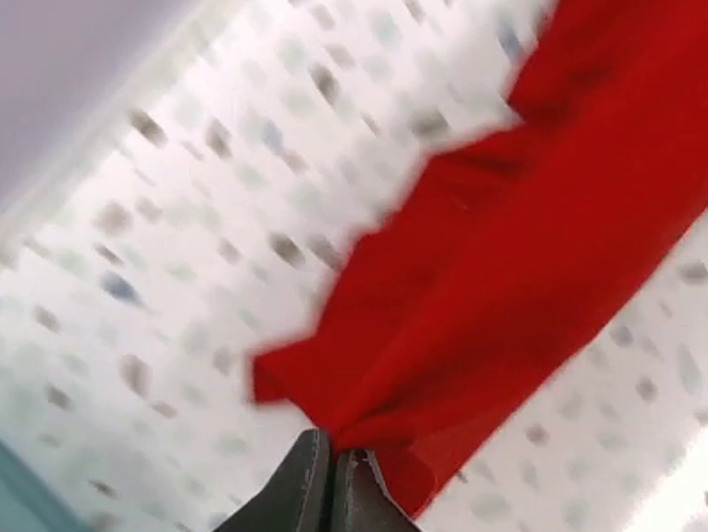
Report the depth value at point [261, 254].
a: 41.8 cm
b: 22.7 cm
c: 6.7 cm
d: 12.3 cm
a
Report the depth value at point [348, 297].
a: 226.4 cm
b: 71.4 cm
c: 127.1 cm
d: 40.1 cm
d
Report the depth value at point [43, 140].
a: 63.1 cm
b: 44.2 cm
b
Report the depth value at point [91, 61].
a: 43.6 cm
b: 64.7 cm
a
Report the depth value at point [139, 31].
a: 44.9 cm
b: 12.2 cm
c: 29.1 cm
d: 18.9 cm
a
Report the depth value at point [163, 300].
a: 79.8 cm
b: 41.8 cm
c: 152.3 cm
b
